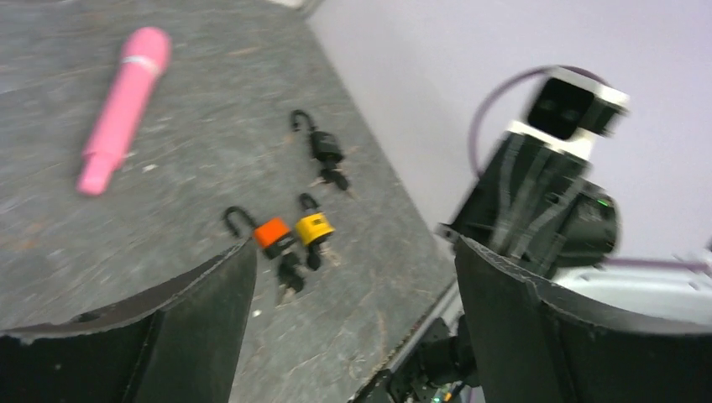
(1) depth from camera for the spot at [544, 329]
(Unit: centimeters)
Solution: around 7.8cm
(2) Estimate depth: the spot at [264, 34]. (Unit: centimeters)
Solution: around 69.0cm
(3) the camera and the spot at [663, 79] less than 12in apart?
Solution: no
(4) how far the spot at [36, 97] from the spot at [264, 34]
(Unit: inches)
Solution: around 16.6in
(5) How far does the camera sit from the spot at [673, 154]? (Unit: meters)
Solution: around 0.589m
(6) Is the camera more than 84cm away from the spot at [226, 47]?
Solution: no
